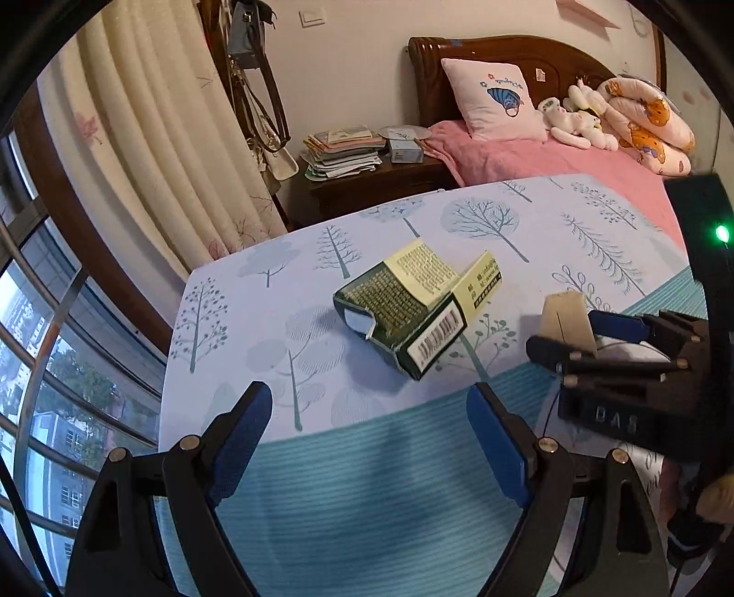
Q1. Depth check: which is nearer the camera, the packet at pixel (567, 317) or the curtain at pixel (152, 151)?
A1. The packet

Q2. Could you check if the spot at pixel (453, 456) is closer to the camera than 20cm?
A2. Yes

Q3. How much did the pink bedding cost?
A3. Can't tell from the photo.

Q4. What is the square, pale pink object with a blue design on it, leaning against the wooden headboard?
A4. A pillow or cushion.

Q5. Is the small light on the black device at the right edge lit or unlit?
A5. The small light is lit and glowing green.

